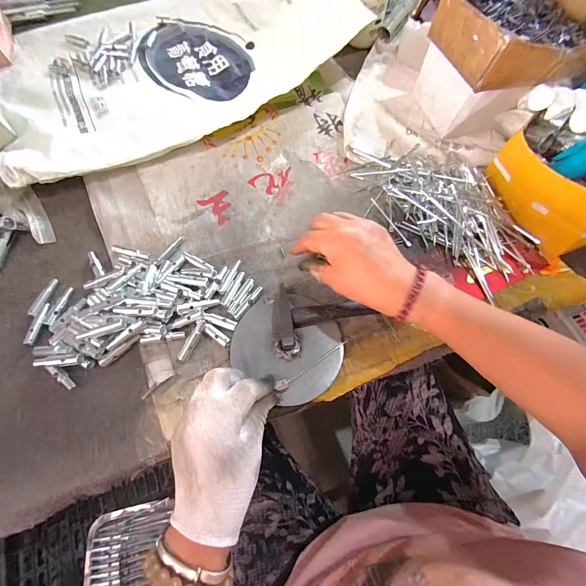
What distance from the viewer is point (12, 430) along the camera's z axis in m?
0.319

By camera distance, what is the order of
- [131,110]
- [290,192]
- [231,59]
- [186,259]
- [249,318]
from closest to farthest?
[249,318], [186,259], [290,192], [131,110], [231,59]

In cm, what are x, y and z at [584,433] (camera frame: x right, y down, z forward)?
(25.4, 12.2, 26.0)

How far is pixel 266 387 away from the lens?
29.8cm

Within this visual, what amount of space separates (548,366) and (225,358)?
316 millimetres

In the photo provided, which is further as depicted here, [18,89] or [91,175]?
[18,89]

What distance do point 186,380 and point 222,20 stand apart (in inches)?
28.42

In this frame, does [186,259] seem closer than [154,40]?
Yes

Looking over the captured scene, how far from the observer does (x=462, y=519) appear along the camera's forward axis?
38.9cm

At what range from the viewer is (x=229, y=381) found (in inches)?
11.37

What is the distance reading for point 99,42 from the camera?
0.579 metres

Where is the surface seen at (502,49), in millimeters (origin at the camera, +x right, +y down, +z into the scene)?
(246, -286, 351)

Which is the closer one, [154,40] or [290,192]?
[290,192]

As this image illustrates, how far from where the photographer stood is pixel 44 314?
367mm

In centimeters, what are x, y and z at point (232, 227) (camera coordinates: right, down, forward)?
(-8.6, -9.3, 42.4)

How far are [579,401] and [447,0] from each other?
20.09 inches

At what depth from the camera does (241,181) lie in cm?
45.6

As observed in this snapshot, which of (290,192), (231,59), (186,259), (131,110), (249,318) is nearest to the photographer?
(249,318)

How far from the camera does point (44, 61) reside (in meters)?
0.568

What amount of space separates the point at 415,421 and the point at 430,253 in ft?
0.837

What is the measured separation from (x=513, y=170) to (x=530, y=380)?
27.2 cm

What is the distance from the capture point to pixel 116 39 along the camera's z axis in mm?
584

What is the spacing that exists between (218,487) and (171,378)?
13.6 centimetres
